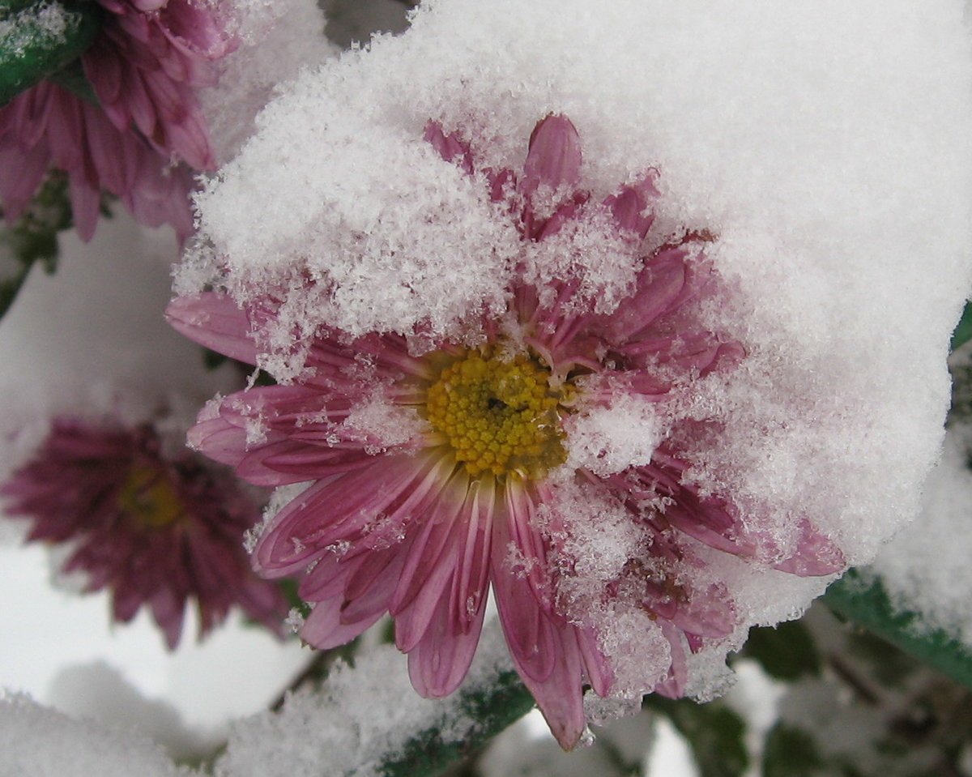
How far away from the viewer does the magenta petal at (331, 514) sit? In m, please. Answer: 0.13 m
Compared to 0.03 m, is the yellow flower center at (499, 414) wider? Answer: no
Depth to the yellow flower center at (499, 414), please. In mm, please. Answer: 138 mm
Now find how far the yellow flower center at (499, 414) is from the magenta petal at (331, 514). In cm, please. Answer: 2 cm
